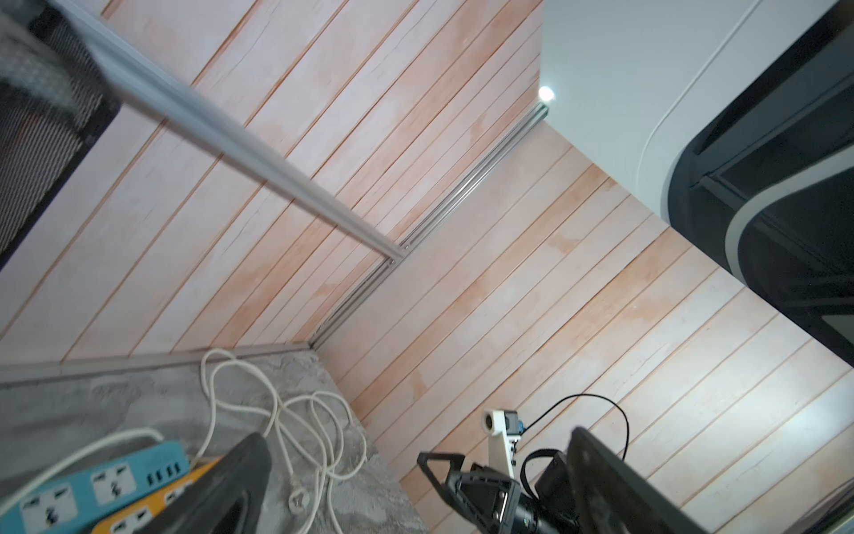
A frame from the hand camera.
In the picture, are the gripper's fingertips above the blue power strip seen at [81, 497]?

Yes.

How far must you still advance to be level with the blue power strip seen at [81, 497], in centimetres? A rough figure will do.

11 cm forward.

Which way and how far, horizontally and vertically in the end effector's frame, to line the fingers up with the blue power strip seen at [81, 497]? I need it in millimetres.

It's 345 mm to the left and 240 mm down.

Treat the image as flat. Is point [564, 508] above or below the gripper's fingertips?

Point [564, 508] appears below the gripper's fingertips in the image.

